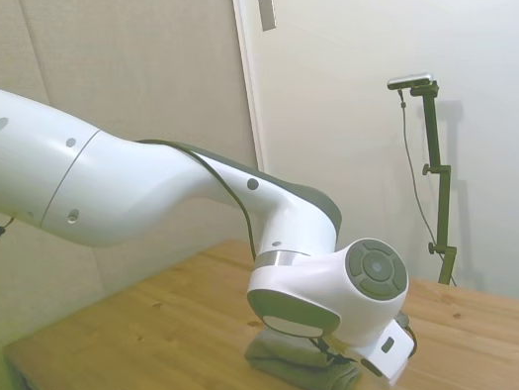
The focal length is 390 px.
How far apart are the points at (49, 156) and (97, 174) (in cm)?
3.9
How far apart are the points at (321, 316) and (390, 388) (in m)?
0.20
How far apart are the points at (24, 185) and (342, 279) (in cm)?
29.8
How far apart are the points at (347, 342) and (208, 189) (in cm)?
25.5
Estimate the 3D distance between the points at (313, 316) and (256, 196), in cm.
15.4
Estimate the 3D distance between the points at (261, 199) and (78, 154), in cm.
20.8
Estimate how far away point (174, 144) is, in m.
0.42
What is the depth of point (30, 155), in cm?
31.8
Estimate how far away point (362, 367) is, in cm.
56.1
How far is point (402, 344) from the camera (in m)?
0.50
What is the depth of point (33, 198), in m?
0.32
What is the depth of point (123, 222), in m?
0.35
